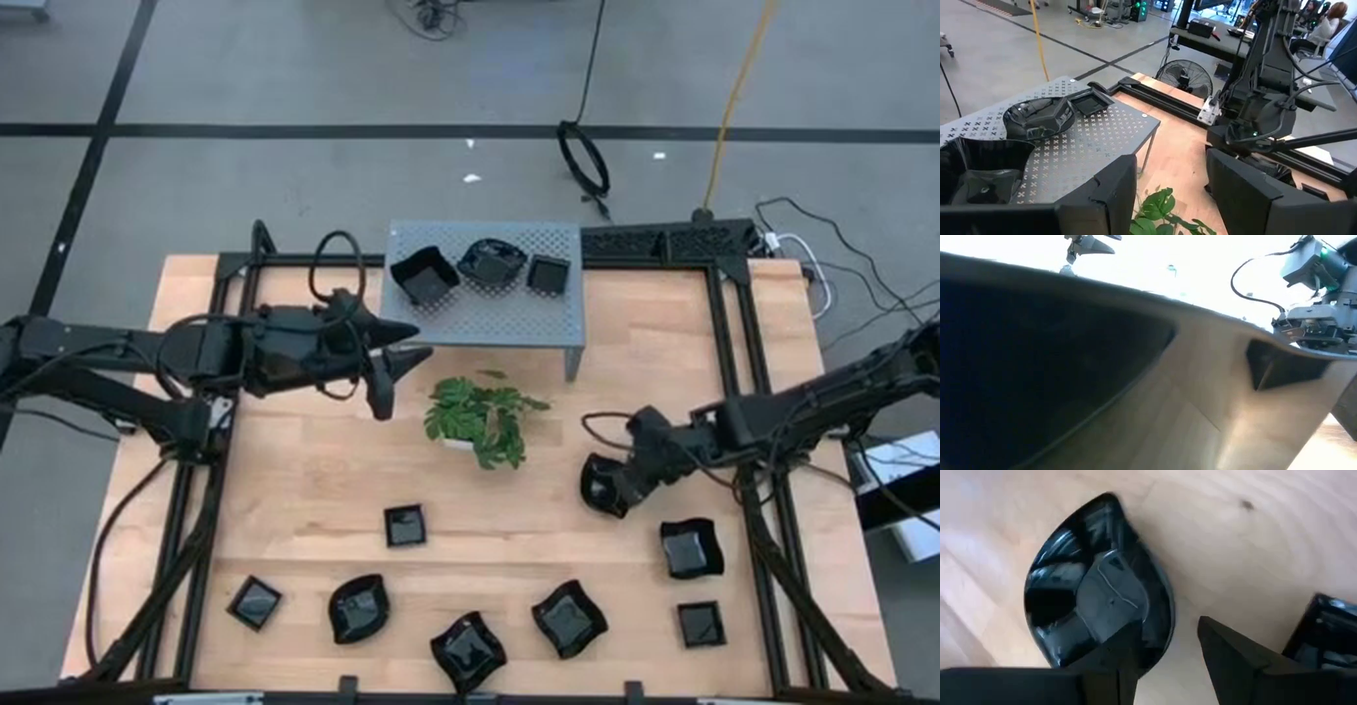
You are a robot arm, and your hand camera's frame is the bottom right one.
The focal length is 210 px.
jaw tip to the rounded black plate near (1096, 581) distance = 5 cm
